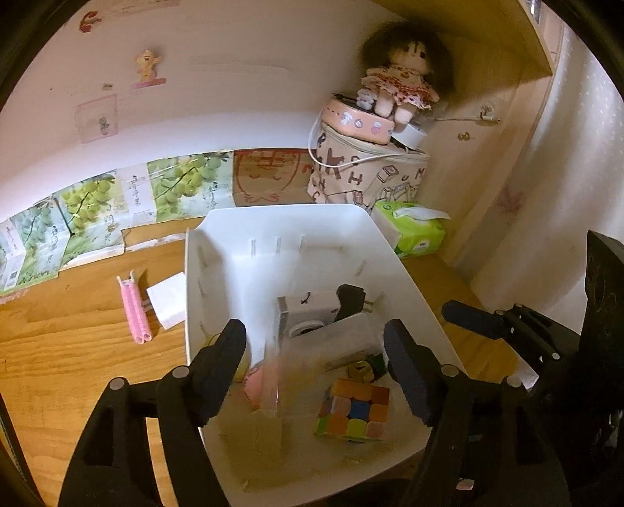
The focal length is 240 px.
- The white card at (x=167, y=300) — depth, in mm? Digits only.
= 241
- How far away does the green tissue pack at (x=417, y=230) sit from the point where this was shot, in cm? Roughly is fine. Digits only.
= 38
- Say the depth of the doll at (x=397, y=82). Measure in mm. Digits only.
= 292
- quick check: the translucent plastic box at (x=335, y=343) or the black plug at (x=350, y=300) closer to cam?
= translucent plastic box
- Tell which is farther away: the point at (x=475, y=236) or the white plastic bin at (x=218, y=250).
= point at (x=475, y=236)
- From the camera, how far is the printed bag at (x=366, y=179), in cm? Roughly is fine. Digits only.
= 37
